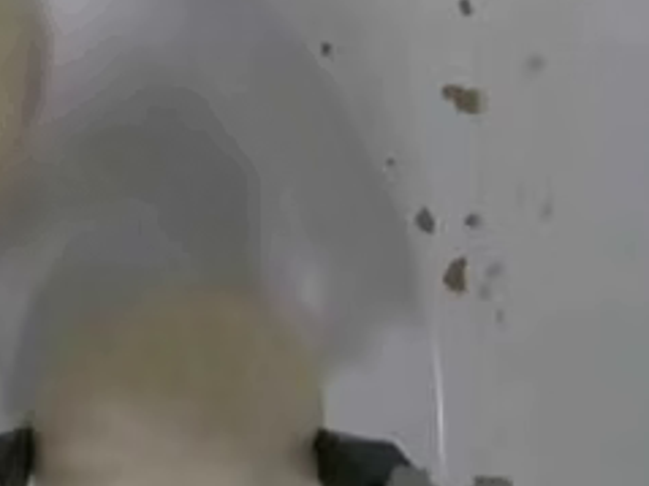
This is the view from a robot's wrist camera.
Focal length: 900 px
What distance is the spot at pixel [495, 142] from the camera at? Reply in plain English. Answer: The range from the camera to the spot at pixel [495, 142] is 12.0 inches.
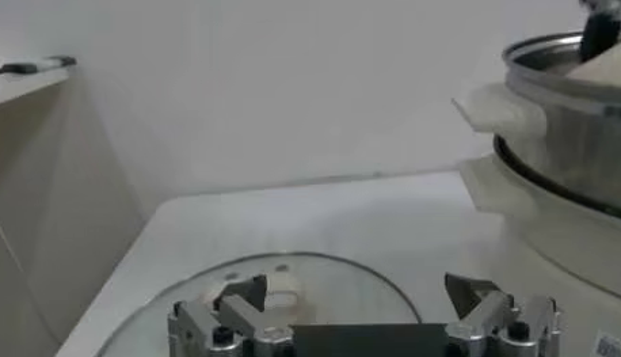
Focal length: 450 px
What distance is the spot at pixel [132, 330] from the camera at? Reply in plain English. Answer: The range from the camera to the spot at pixel [132, 330] is 16.6 inches.
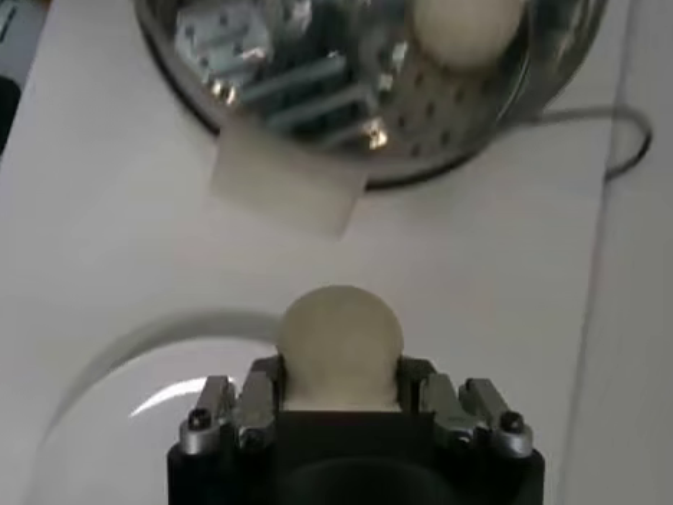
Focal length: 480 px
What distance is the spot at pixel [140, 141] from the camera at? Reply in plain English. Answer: The range from the camera to the spot at pixel [140, 141] is 17.4 inches.
